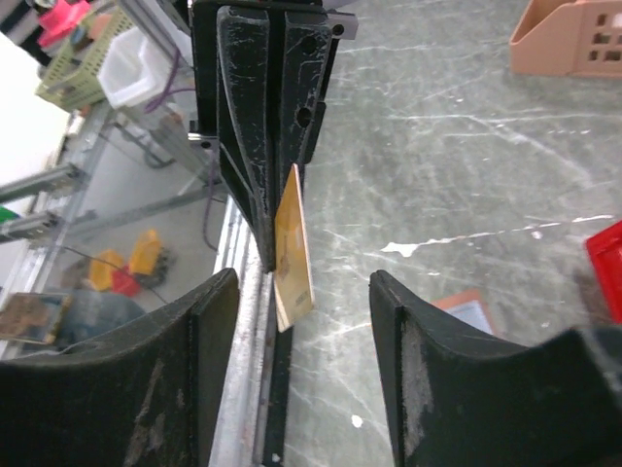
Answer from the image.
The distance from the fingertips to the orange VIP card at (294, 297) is 1.8 centimeters.
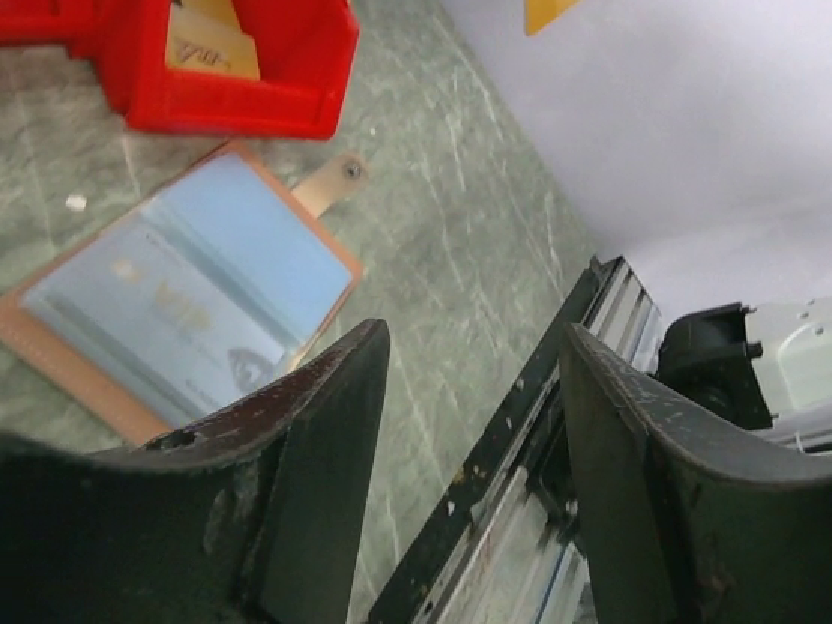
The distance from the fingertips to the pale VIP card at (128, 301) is 16.4 centimeters.
